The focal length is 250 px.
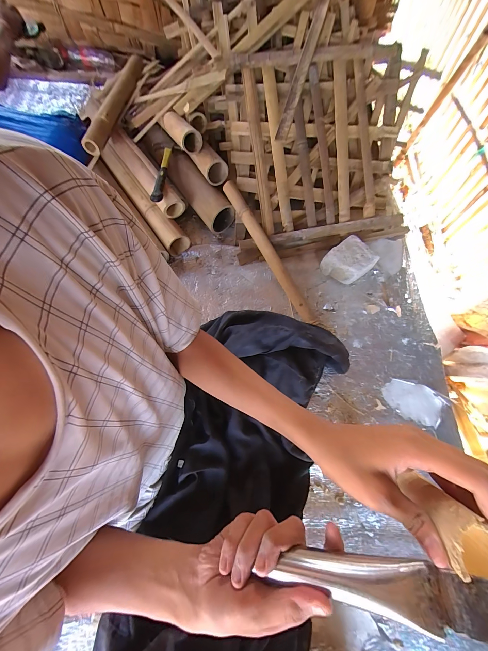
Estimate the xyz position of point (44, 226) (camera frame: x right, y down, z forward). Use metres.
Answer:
(-0.136, -0.068, 0.172)

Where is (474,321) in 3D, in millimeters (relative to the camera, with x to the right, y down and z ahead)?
(1076, -18, 1170)

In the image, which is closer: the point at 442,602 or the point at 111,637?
the point at 442,602

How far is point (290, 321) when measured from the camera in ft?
2.047

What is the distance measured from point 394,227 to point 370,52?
0.496 m

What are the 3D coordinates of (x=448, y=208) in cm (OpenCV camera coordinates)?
(129.8, -74.5, 159.5)

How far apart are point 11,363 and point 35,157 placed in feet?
0.446

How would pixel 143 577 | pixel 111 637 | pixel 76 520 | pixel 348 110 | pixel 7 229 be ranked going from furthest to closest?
pixel 348 110, pixel 111 637, pixel 143 577, pixel 76 520, pixel 7 229

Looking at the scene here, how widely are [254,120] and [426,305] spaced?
1088 mm

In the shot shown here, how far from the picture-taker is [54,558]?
21.4cm

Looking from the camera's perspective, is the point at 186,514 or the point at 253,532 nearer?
the point at 253,532

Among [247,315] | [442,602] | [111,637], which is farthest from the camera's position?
[247,315]

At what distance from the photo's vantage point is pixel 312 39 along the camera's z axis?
71.8cm

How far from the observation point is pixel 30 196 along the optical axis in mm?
164

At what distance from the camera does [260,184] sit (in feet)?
2.531

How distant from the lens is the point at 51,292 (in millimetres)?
180

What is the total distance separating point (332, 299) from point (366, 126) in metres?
0.554

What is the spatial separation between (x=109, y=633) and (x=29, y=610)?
0.175 meters

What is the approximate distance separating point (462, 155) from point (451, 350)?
114.9 cm

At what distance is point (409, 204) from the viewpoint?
165.6 cm

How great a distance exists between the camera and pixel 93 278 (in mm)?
207

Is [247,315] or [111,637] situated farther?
[247,315]

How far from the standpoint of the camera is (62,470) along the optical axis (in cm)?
19.4
